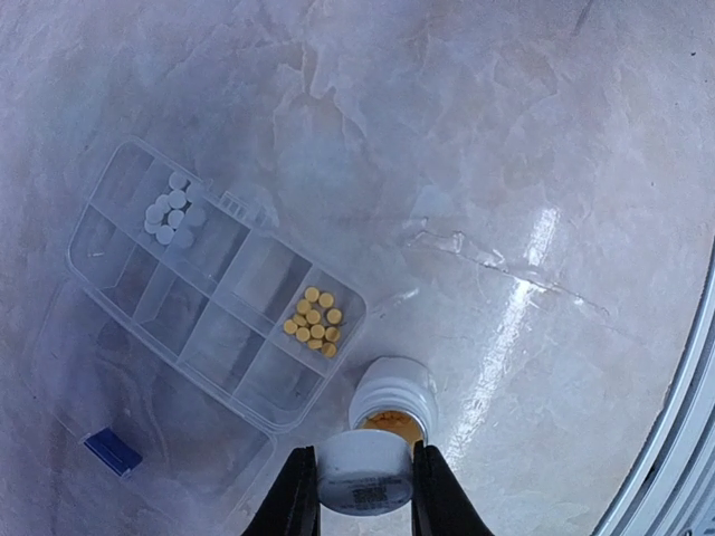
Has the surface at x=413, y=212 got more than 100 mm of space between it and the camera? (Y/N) Y.
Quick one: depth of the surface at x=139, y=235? 156 mm.
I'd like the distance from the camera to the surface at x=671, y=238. 145 mm.
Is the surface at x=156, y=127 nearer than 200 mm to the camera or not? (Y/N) Y.
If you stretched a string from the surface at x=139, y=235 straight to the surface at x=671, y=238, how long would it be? 245 mm.
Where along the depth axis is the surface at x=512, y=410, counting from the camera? 151 mm.
